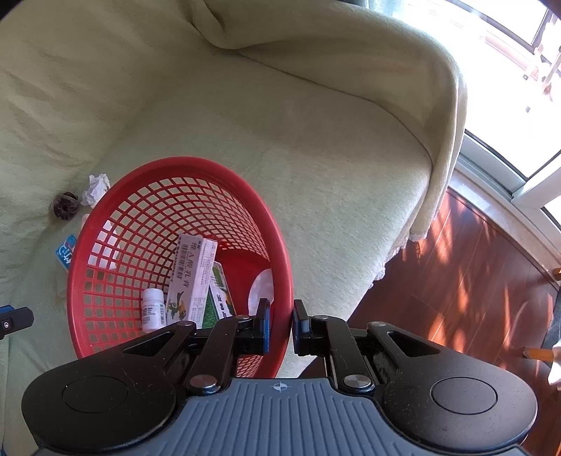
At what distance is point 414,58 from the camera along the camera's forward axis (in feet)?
0.929

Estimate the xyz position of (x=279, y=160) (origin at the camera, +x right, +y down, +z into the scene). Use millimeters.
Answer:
(-6, -124, 394)

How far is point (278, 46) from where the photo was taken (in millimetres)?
418

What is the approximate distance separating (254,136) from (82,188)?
385mm

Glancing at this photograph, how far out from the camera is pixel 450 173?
0.430m

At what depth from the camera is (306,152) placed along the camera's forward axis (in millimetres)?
395

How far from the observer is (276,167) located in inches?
15.41

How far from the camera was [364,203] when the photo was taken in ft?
1.211

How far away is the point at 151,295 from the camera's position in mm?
239

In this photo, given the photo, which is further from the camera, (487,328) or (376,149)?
(487,328)

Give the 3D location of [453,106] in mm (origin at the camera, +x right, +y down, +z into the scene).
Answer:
(261, -207, 301)

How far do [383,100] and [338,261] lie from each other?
0.307 m

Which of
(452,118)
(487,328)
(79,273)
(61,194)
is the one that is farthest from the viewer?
(487,328)

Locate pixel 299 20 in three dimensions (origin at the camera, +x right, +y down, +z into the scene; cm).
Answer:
(2.9, -38.1, 33.5)

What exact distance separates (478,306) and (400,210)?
585mm

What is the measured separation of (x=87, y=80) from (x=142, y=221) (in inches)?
14.96

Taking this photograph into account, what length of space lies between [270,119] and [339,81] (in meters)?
0.153

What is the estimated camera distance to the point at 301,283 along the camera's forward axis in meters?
0.346

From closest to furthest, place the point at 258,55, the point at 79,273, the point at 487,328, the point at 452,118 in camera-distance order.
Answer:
the point at 79,273, the point at 452,118, the point at 258,55, the point at 487,328

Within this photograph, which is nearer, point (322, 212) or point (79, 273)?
point (79, 273)

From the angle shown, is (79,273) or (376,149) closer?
(79,273)

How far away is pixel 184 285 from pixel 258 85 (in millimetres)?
409

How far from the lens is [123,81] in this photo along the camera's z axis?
394 mm
